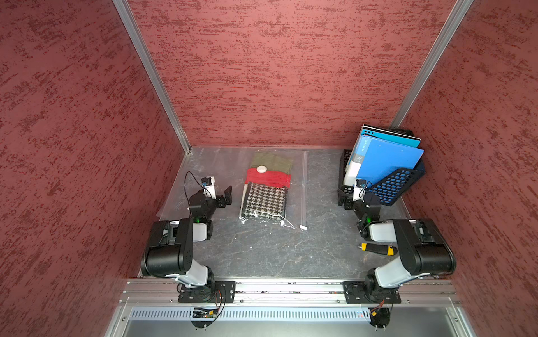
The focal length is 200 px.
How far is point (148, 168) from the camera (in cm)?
89.4
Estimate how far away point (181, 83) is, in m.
0.95
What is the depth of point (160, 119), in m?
0.99
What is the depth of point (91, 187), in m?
0.62
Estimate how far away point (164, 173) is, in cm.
103.0
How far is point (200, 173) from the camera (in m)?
1.11
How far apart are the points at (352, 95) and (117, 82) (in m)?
0.98
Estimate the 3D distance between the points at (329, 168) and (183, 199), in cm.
77.9
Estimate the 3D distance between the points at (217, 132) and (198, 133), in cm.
11.4
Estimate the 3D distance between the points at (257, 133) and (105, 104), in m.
0.69
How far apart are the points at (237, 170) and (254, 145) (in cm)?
22.7
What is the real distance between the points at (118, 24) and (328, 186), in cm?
109.1
